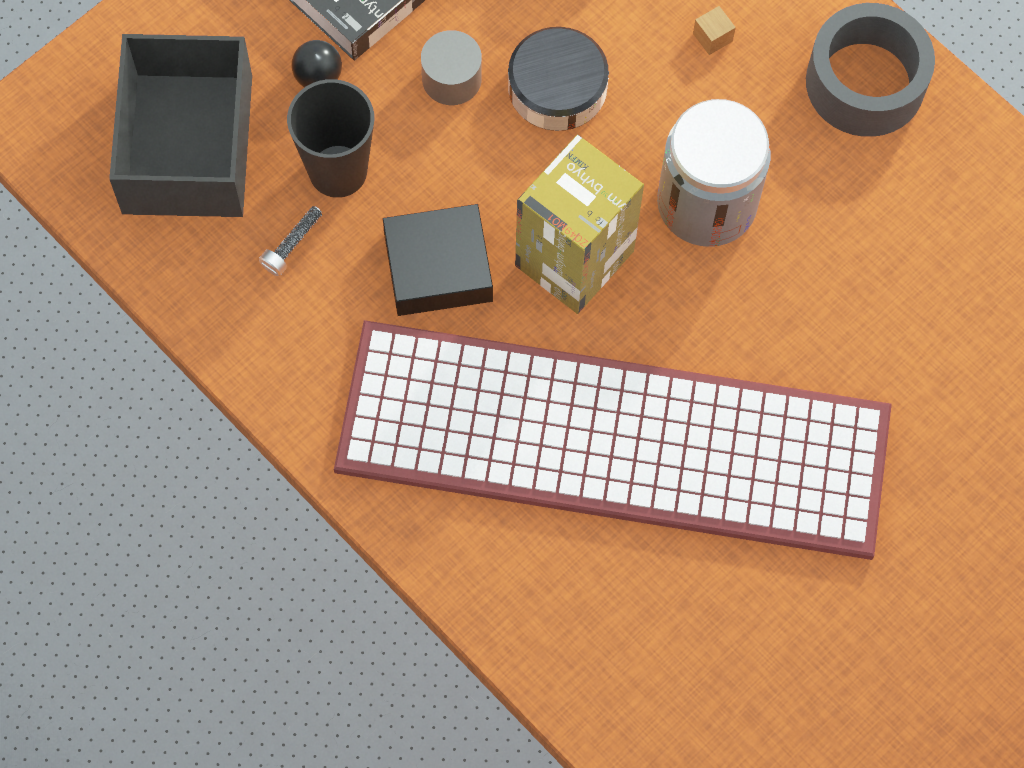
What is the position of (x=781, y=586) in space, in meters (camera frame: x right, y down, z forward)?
(0.213, 0.160, 1.810)

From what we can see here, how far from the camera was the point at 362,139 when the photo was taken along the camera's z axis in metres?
1.90

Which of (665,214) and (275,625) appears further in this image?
(275,625)

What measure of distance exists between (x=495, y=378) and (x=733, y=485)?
8.26 inches

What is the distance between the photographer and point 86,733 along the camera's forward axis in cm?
256.5

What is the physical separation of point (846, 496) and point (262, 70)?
61.5 centimetres

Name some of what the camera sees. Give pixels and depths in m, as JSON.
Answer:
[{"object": "bin", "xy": [181, 125], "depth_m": 1.940}]

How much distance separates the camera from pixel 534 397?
6.054 ft

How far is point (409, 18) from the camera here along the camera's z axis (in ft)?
6.50

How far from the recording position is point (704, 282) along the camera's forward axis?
189.9 centimetres

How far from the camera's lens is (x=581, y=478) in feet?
5.97

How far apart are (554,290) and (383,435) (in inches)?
7.40

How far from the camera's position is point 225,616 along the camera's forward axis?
261.3cm

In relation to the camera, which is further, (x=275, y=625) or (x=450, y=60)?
(x=275, y=625)

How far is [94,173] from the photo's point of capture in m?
1.93

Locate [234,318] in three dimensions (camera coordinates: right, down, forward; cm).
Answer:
(-22.8, -5.4, 188.3)

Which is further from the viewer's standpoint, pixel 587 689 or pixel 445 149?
pixel 445 149

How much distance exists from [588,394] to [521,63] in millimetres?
295
